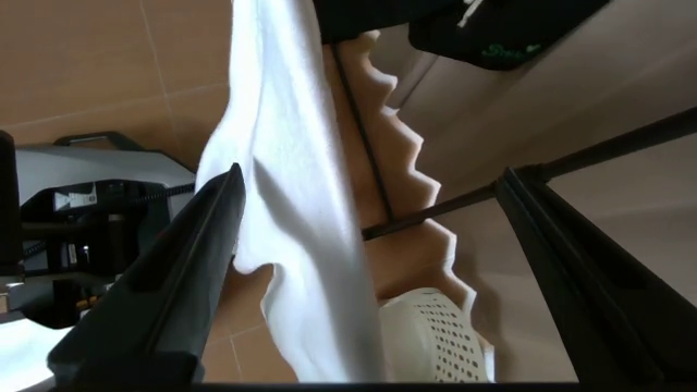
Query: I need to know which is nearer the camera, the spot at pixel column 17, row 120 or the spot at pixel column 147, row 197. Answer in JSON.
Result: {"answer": "spot at pixel column 147, row 197"}
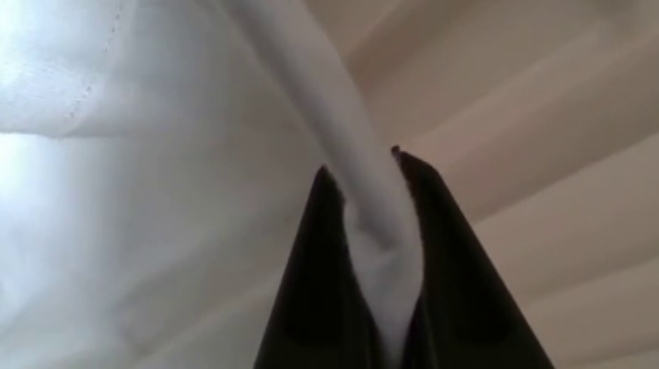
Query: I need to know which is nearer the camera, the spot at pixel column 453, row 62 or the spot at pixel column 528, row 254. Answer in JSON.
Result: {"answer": "spot at pixel column 453, row 62"}
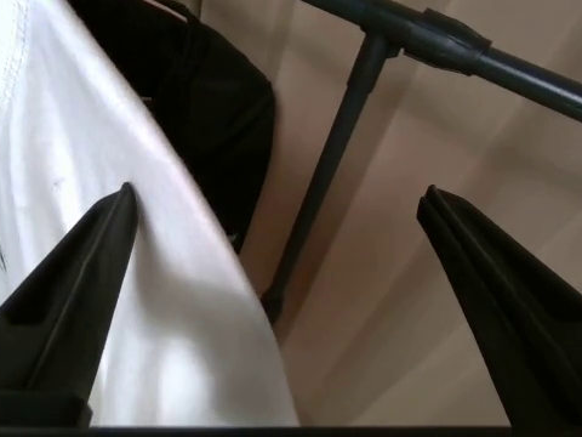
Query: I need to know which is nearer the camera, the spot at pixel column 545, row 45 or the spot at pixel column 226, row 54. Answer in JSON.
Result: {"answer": "spot at pixel column 545, row 45"}
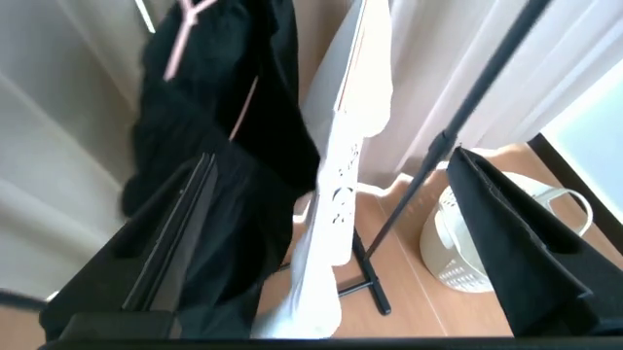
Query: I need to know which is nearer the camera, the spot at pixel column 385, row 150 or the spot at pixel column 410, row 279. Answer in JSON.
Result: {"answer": "spot at pixel column 385, row 150"}
